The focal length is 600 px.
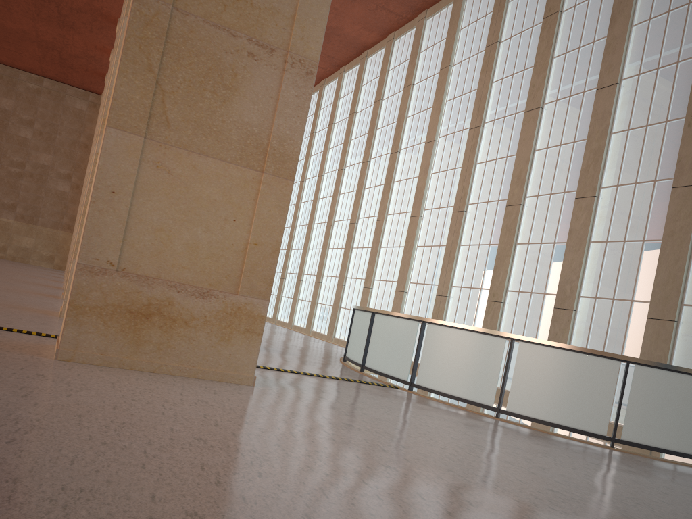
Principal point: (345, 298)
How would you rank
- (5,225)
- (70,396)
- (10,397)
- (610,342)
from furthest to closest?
(5,225) > (610,342) > (70,396) > (10,397)

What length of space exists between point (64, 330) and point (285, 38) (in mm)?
5838

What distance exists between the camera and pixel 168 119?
364 inches

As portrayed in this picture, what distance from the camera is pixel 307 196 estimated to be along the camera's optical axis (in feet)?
135

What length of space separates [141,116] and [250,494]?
6.57m

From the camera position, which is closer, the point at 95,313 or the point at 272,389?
the point at 95,313

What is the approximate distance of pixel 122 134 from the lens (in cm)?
895

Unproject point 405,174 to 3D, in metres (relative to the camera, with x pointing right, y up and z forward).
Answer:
(2.92, 6.09, 29.21)

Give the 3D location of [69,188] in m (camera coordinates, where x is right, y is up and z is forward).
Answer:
(-26.48, 10.57, 57.23)

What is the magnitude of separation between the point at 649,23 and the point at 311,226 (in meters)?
24.3

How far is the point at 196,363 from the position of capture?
31.6 ft

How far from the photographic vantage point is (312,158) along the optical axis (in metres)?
41.7

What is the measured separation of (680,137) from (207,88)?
1292cm

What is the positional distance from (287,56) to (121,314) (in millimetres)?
5003

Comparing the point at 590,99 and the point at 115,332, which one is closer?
the point at 115,332

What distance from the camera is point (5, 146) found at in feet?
180

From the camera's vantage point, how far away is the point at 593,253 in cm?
1786

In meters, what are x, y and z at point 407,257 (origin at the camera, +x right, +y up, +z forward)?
(2.81, 1.86, 27.21)

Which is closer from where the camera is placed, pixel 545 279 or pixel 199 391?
pixel 199 391

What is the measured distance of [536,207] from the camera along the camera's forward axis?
20.4 metres

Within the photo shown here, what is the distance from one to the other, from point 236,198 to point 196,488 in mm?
6119

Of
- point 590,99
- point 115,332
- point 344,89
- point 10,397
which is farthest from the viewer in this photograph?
point 344,89

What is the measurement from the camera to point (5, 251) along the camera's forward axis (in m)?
55.3
